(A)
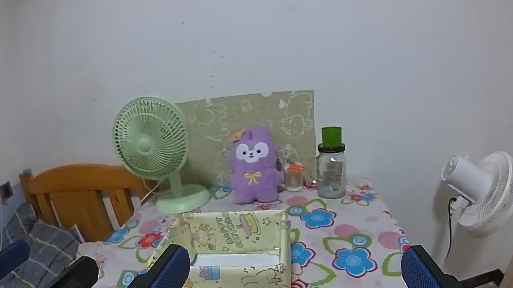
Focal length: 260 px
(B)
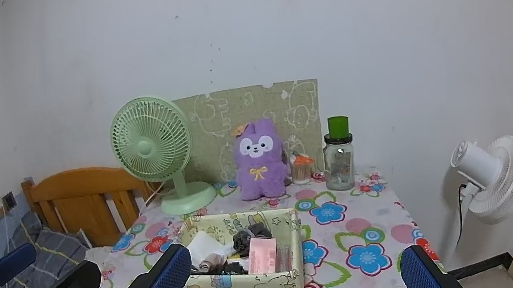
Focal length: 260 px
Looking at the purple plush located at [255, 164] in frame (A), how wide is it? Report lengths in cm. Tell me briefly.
Edge to edge, the purple plush located at [255, 164] in frame (A) spans 13 centimeters.

